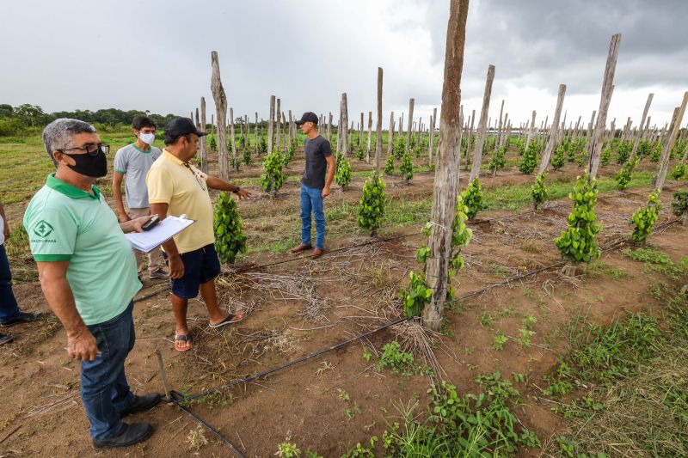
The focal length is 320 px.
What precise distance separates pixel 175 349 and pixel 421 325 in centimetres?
259

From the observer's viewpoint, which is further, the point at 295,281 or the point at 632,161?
the point at 632,161

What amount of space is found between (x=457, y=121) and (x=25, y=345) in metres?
4.81

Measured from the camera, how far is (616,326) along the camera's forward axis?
3623 mm

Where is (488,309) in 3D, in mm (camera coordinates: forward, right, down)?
(3947, 1798, 1003)

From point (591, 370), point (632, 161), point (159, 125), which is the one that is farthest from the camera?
point (159, 125)

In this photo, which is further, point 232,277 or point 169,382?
point 232,277

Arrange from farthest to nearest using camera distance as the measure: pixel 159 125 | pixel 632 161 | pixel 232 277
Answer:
pixel 159 125 > pixel 632 161 > pixel 232 277

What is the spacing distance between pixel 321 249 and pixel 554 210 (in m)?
6.88

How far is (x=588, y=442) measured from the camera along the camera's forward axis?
2430 millimetres

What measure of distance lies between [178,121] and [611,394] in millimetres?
4556

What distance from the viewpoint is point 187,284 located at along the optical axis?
3.02m

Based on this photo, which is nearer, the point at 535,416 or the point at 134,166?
the point at 535,416

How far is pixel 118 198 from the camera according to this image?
3.88 meters

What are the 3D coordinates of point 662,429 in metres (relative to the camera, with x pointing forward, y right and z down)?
(2.52, 2.52, 1.59)

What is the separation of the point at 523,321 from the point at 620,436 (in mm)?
1361

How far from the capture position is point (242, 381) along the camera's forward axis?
2783 millimetres

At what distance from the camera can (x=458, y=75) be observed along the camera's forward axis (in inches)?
107

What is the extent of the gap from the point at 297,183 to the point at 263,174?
2.64 meters

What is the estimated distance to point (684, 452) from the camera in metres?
2.28

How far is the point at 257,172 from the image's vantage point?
15.5 metres

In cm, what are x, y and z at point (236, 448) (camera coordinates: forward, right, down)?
(226, -76, 156)

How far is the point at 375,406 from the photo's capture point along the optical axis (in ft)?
8.58
